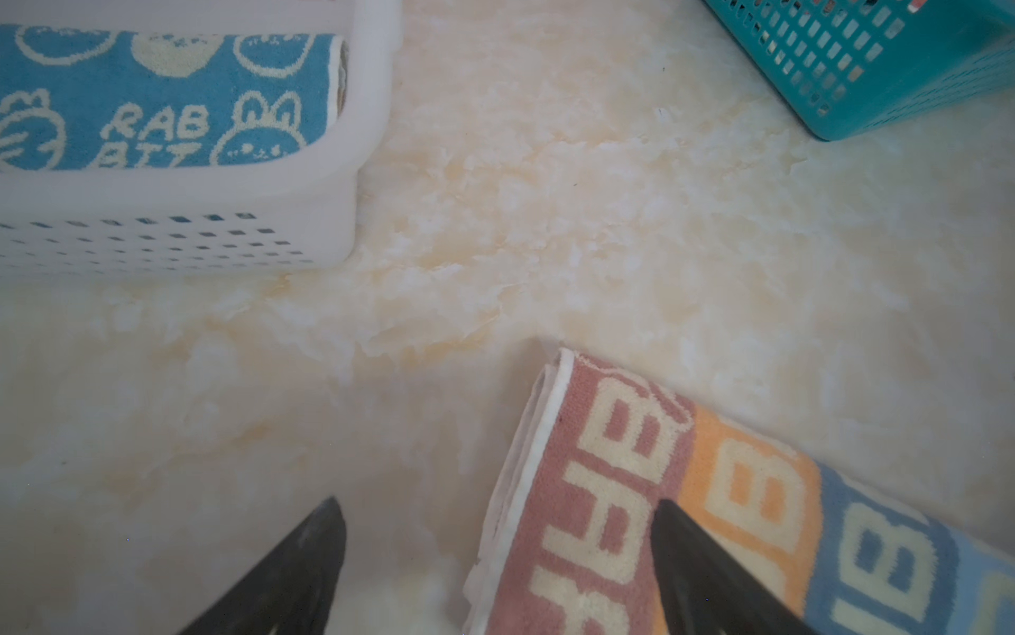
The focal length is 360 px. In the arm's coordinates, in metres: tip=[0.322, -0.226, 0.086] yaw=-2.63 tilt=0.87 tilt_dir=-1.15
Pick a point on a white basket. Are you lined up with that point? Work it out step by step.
White basket: pixel (273, 226)
Spot straight below the gripper: (474, 501)
Error right in the picture ≈ -0.082 m
Error up in the picture ≈ 0.093 m
Picture right, in the arm's axes = (cos(yaw), sin(yaw)) = (cos(-2.63), sin(-2.63)) = (-0.872, -0.490)
Picture up, in the arm's axes = (-sin(yaw), cos(yaw)) = (0.490, -0.872)
Move = error right × picture right + error up × picture up = -0.082 × (-0.872, -0.490) + 0.093 × (0.490, -0.872) = (0.117, -0.041) m
Target = tip + move = (0.322, -0.226) + (0.117, -0.041) = (0.439, -0.267) m
Length of the move = √(0.117² + (-0.041)²) = 0.124 m
Lined up (within 0.02 m)? 0.124 ≥ 0.02, so no
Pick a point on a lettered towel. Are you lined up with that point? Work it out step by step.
Lettered towel: pixel (865, 565)
Spot straight below the gripper: (474, 501)
Error right in the picture ≈ 0.173 m
Error up in the picture ≈ -0.024 m
Picture right, in the arm's axes = (cos(yaw), sin(yaw)) = (cos(-2.63), sin(-2.63)) = (-0.872, -0.490)
Picture up, in the arm's axes = (-sin(yaw), cos(yaw)) = (0.490, -0.872)
Move = error right × picture right + error up × picture up = 0.173 × (-0.872, -0.490) + (-0.024) × (0.490, -0.872) = (-0.163, -0.064) m
Target = tip + move = (0.322, -0.226) + (-0.163, -0.064) = (0.159, -0.290) m
Length of the move = √((-0.163)² + (-0.064)²) = 0.175 m
Lined up (within 0.02 m)? 0.175 ≥ 0.02, so no
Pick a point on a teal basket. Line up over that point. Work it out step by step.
Teal basket: pixel (865, 62)
Spot straight below the gripper: (474, 501)
Error right in the picture ≈ 0.241 m
Error up in the picture ≈ 0.235 m
Picture right, in the arm's axes = (cos(yaw), sin(yaw)) = (cos(-2.63), sin(-2.63)) = (-0.872, -0.490)
Picture up, in the arm's axes = (-sin(yaw), cos(yaw)) = (0.490, -0.872)
Move = error right × picture right + error up × picture up = 0.241 × (-0.872, -0.490) + 0.235 × (0.490, -0.872) = (-0.095, -0.323) m
Target = tip + move = (0.322, -0.226) + (-0.095, -0.323) = (0.227, -0.549) m
Length of the move = √((-0.095)² + (-0.323)²) = 0.337 m
Already lined up (within 0.02 m)? 0.337 ≥ 0.02, so no
